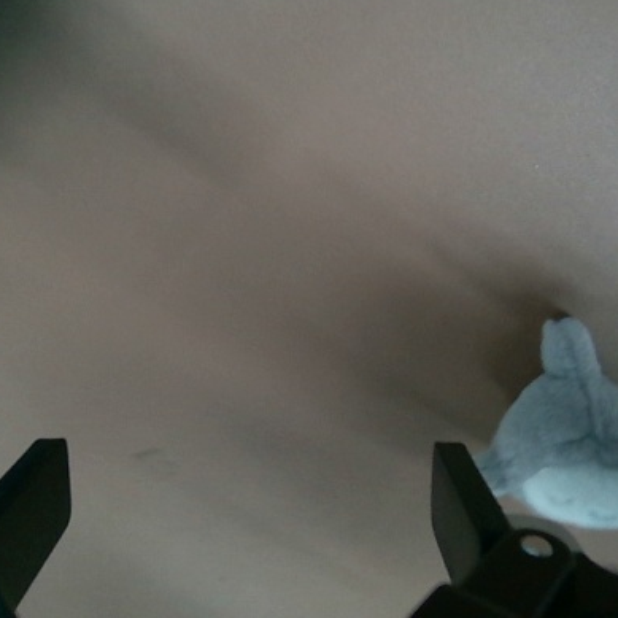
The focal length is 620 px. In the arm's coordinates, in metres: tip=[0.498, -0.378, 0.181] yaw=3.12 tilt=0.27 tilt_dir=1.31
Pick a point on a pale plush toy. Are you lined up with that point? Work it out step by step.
Pale plush toy: at (572, 451)
Spot straight below the gripper: (291, 239)
Error right in the picture ~ 0.141 m
Error up in the picture ~ -0.089 m
Picture right, in the arm's axes = (cos(yaw), sin(yaw)) = (cos(3.12), sin(3.12)) = (-1.000, 0.022)
Picture up, in the arm's axes = (-sin(yaw), cos(yaw)) = (-0.022, -1.000)
Move = error right * picture right + error up * picture up = 0.141 * (-1.000, 0.022) + (-0.089) * (-0.022, -1.000) = (-0.139, 0.092) m
Goal = tip + move = (0.498, -0.378) + (-0.139, 0.092) = (0.359, -0.286) m
Distance to move = sqrt((-0.139)**2 + 0.092**2) = 0.167 m
Lined up (within 0.02 m)? 0.167 >= 0.02, so no
